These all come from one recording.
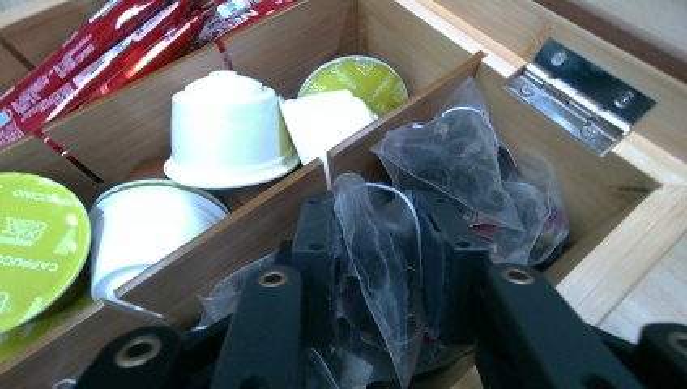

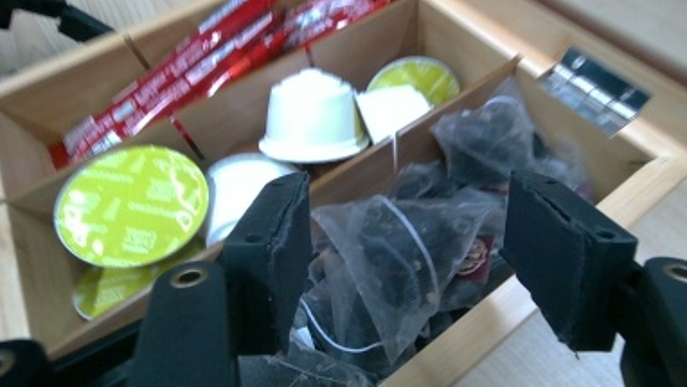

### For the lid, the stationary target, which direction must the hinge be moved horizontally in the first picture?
Left.

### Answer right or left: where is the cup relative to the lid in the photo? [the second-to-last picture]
Right.

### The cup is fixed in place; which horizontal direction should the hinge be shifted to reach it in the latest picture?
Left.

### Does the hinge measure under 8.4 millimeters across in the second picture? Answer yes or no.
No.

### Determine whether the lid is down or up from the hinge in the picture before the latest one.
Down.

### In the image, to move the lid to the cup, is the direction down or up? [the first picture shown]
Up.

